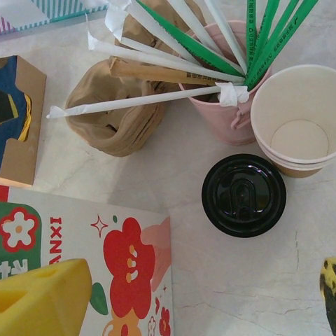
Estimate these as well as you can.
Gripper needs to go left or right to reach the takeout coffee seen at column 245, row 195?
Right
Gripper needs to go left or right to reach the paper bag seen at column 120, row 259?
Left
Going 4 inches along the direction the fingers point: short of the takeout coffee seen at column 245, row 195 still? Return a boolean.
True
From where this photo was taken, how far away is the paper bag seen at column 120, row 259 in inches?
Roughly 9.3 inches
